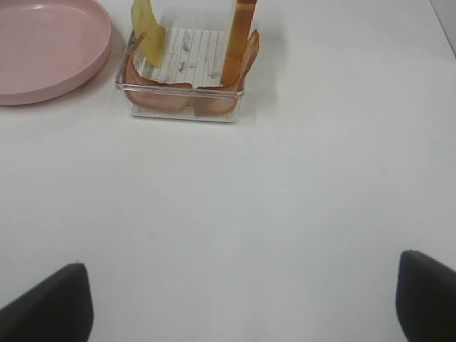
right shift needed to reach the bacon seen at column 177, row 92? no
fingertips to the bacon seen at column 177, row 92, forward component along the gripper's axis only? 0.326 m
